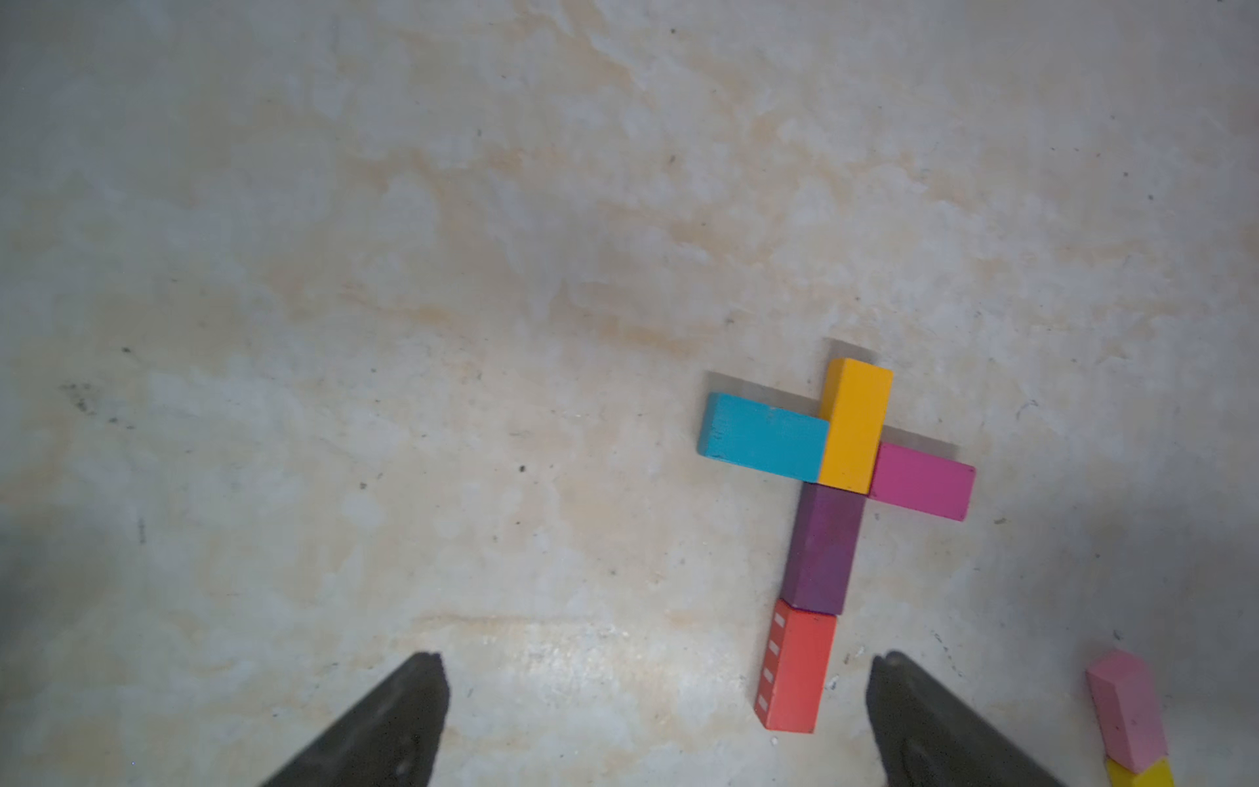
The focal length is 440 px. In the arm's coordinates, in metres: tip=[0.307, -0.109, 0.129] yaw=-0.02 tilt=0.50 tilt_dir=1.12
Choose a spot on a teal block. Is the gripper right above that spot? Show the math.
Teal block: pixel (754, 435)
Going straight down, the gripper lands at: (586, 521)
Gap right in the image ≈ 0.078 m
Gap up in the image ≈ 0.039 m
Image right, in the arm's axes = (cos(yaw), sin(yaw)) = (cos(-0.02), sin(-0.02)) = (1.000, -0.020)
Image up, in the arm's axes = (-sin(yaw), cos(yaw)) = (0.020, 1.000)
Move = gap right × image right + gap up × image up = 0.078 × (1.000, -0.020) + 0.039 × (0.020, 1.000) = (0.079, 0.037) m
Goal = tip + move = (0.307, -0.109) + (0.079, 0.037) = (0.386, -0.072) m
Length of the move = √(0.079² + 0.037²) = 0.087 m
Lined up (within 0.02 m)? 0.087 ≥ 0.02, so no
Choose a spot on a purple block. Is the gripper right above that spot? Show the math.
Purple block: pixel (828, 515)
Going straight down, the gripper lands at: (586, 521)
Gap right in the image ≈ 0.118 m
Gap up in the image ≈ 0.000 m
Image right, in the arm's axes = (cos(yaw), sin(yaw)) = (cos(-0.02), sin(-0.02)) = (1.000, -0.020)
Image up, in the arm's axes = (-sin(yaw), cos(yaw)) = (0.020, 1.000)
Move = gap right × image right + gap up × image up = 0.118 × (1.000, -0.020) + 0.000 × (0.020, 1.000) = (0.118, -0.002) m
Goal = tip + move = (0.307, -0.109) + (0.118, -0.002) = (0.425, -0.111) m
Length of the move = √(0.118² + (-0.002)²) = 0.118 m
Lined up (within 0.02 m)? 0.118 ≥ 0.02, so no
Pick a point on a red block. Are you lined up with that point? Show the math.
Red block: pixel (802, 632)
Going straight down, the gripper lands at: (586, 521)
Gap right in the image ≈ 0.104 m
Gap up in the image ≈ -0.053 m
Image right, in the arm's axes = (cos(yaw), sin(yaw)) = (cos(-0.02), sin(-0.02)) = (1.000, -0.020)
Image up, in the arm's axes = (-sin(yaw), cos(yaw)) = (0.020, 1.000)
Move = gap right × image right + gap up × image up = 0.104 × (1.000, -0.020) + (-0.053) × (0.020, 1.000) = (0.103, -0.055) m
Goal = tip + move = (0.307, -0.109) + (0.103, -0.055) = (0.410, -0.164) m
Length of the move = √(0.103² + (-0.055)²) = 0.117 m
Lined up (within 0.02 m)? 0.117 ≥ 0.02, so no
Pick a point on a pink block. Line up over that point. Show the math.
Pink block: pixel (920, 482)
Going straight down, the gripper lands at: (586, 521)
Gap right in the image ≈ 0.169 m
Gap up in the image ≈ 0.014 m
Image right, in the arm's axes = (cos(yaw), sin(yaw)) = (cos(-0.02), sin(-0.02)) = (1.000, -0.020)
Image up, in the arm's axes = (-sin(yaw), cos(yaw)) = (0.020, 1.000)
Move = gap right × image right + gap up × image up = 0.169 × (1.000, -0.020) + 0.014 × (0.020, 1.000) = (0.169, 0.011) m
Goal = tip + move = (0.307, -0.109) + (0.169, 0.011) = (0.476, -0.098) m
Length of the move = √(0.169² + 0.011²) = 0.169 m
Lined up before the move (within 0.02 m)? 0.169 ≥ 0.02, so no
